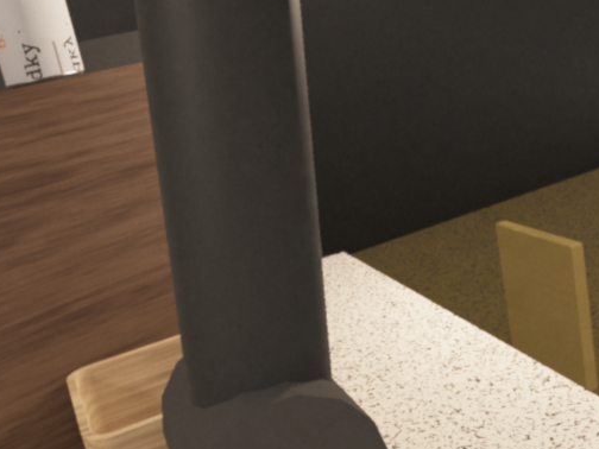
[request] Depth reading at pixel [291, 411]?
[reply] Roughly 33.6 centimeters.
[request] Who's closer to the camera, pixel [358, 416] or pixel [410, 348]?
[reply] pixel [358, 416]
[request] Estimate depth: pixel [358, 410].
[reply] I'd say 34.7 centimeters.
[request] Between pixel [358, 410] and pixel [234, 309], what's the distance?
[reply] The distance is about 7.6 centimeters.
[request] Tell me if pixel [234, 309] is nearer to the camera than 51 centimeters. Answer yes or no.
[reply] yes
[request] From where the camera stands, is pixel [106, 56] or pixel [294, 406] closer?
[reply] The closer one is pixel [294, 406].
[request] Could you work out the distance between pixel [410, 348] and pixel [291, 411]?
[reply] About 36.9 centimeters, straight-line.
